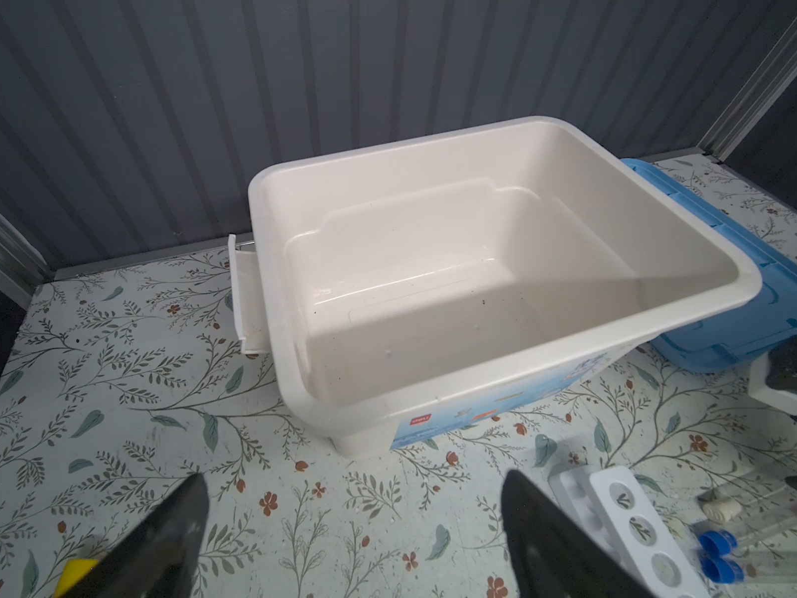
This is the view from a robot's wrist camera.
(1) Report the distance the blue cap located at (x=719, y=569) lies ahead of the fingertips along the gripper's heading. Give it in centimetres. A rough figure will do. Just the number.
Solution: 8
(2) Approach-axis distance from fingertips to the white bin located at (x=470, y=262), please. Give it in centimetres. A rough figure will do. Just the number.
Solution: 36
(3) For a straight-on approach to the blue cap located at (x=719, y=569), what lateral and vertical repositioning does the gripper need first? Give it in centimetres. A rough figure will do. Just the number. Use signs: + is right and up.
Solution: 29, -20
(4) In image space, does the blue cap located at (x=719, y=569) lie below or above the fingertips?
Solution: below
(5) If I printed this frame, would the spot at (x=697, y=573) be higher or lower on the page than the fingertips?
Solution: lower
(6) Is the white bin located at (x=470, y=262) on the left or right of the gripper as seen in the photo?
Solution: right
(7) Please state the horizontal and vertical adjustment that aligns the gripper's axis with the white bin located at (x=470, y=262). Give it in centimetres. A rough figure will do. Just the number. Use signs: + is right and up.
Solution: 16, -7
